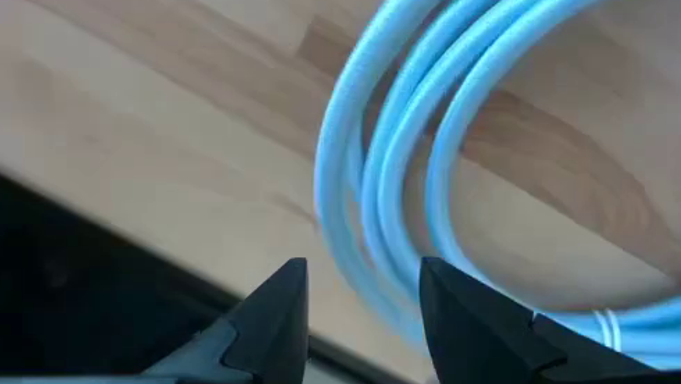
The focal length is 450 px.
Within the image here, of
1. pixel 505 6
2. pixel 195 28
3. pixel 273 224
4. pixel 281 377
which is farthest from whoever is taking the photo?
pixel 273 224

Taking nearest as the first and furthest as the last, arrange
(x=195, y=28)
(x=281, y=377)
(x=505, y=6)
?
(x=281, y=377) < (x=505, y=6) < (x=195, y=28)

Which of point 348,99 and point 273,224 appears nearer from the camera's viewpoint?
point 348,99

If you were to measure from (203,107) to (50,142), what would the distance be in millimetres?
63

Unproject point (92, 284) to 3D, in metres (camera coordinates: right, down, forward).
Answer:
(-0.101, 0.037, 0.179)

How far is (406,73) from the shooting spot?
114 millimetres

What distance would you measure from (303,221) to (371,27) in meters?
0.068

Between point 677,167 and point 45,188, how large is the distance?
0.667 feet

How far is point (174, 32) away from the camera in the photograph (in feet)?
0.412

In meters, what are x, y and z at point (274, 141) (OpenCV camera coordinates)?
(-0.020, -0.015, 0.137)

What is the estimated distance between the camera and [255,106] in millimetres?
133

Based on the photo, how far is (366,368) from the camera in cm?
18.5

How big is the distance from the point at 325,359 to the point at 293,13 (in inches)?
5.21

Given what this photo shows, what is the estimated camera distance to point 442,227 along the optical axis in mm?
135

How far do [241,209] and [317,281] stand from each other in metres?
0.039

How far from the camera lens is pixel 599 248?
5.28 inches

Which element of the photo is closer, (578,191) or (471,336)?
(471,336)

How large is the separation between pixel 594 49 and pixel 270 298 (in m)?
0.093

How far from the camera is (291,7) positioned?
0.380ft

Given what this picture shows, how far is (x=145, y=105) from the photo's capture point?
0.457 ft

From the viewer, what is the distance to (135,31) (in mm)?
127

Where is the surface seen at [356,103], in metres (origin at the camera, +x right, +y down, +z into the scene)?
(0.004, -0.023, 0.118)

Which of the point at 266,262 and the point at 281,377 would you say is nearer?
the point at 281,377
